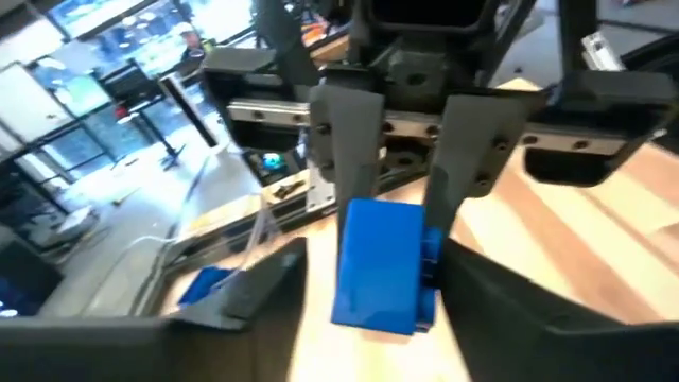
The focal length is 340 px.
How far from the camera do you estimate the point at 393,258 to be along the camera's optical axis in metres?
0.088

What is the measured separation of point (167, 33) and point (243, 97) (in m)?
4.929

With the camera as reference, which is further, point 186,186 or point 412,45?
point 186,186

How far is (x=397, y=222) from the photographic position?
0.091 meters

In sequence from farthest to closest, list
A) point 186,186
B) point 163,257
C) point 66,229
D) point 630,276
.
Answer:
point 66,229 > point 186,186 > point 163,257 > point 630,276

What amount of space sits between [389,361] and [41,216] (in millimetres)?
5640

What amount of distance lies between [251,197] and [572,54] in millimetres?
602

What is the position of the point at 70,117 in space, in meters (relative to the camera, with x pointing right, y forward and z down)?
(-3.575, 4.469, -1.020)

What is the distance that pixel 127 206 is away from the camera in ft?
13.825

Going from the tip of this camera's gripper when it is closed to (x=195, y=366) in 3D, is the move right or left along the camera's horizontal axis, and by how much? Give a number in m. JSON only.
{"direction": "left", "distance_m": 0.027}

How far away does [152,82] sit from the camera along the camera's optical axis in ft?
14.651

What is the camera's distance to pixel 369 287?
86mm

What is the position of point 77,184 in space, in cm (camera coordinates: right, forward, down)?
(-373.0, 479.5, -15.1)

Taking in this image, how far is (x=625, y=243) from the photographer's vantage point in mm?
320

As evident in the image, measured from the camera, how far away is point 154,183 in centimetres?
449.0

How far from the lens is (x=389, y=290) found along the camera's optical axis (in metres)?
0.085

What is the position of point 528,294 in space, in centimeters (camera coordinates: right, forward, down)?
(3.7, 6.7, 2.0)

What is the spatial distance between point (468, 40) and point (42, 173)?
5962 millimetres

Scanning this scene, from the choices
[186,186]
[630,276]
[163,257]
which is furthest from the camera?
[186,186]

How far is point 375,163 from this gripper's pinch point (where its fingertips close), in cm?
3.2

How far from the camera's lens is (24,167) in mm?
4360

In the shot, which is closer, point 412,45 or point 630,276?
point 412,45

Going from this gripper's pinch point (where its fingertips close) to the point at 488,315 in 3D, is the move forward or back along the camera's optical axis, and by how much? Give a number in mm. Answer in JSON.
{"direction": "back", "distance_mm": 36}

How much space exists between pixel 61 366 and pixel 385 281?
6.4 centimetres

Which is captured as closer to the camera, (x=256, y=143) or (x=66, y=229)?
(x=256, y=143)

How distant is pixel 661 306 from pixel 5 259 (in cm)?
438.5

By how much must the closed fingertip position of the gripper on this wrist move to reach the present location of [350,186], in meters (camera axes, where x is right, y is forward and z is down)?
(-0.007, 0.009, -0.022)
